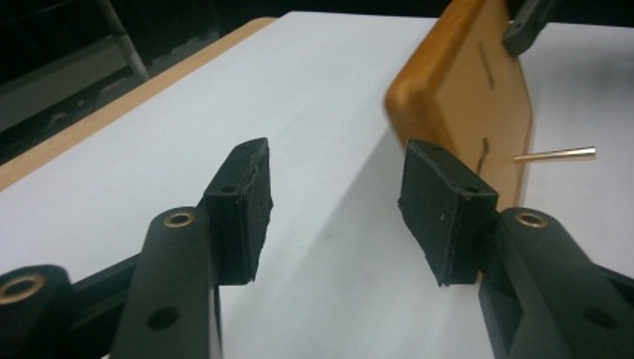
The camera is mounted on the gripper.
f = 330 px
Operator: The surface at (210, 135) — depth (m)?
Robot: 0.325 meters.
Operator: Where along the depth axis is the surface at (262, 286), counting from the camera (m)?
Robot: 0.197 meters.
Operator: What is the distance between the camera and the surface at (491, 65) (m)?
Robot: It's roughly 0.193 meters from the lens.
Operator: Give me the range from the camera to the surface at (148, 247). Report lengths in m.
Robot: The depth is 0.068 meters.
